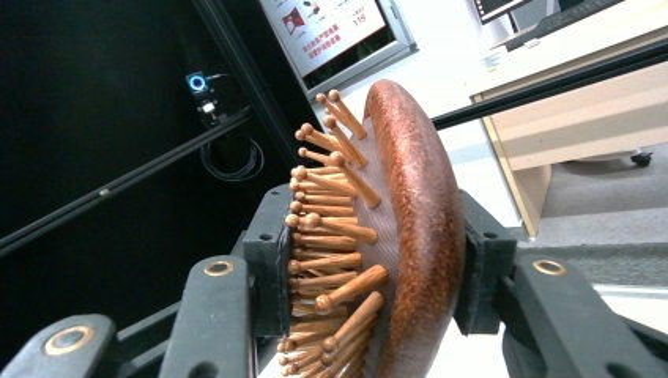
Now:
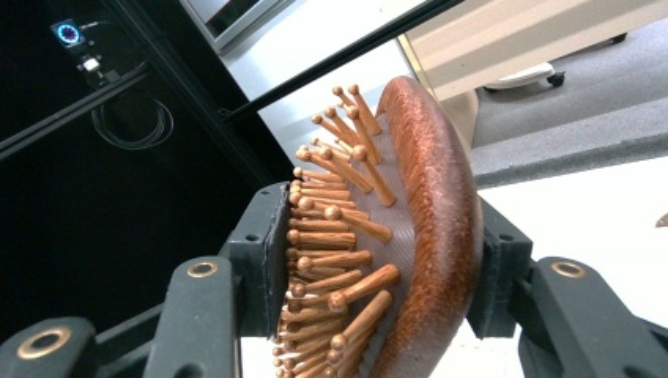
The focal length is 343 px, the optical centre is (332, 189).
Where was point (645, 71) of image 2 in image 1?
out of view
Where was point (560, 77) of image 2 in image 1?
[645, 158]
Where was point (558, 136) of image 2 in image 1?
[639, 220]
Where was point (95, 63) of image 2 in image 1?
[211, 107]
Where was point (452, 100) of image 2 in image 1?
[526, 169]
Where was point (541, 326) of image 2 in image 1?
on the gripper
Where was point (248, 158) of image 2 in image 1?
hidden
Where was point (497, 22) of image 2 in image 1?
[581, 107]
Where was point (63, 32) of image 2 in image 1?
[194, 81]
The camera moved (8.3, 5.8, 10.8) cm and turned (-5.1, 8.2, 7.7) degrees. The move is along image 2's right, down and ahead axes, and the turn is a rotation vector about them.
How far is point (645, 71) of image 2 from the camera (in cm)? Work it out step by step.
Same point in image 1: out of view, so can't triangulate
Depth by eye ≈ 128.0 cm
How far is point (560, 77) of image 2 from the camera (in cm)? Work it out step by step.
Same point in image 1: (645, 158)
Lens distortion: small
Corrected for the turn = (645, 158) rotated by (5.1, -8.2, -7.7) degrees = (561, 97)
Disparity in y = 97 - 77 = 20 px
Pixels from centre = 97 - 189 = -92 px
Depth = (focal length * move down - pixels from centre * move ahead) / disparity = (343 * 5.8 - (-92) * 10.8) / 20 = (1989.4 - (-993.6)) / 20 = 2983 / 20 = 149.2 cm
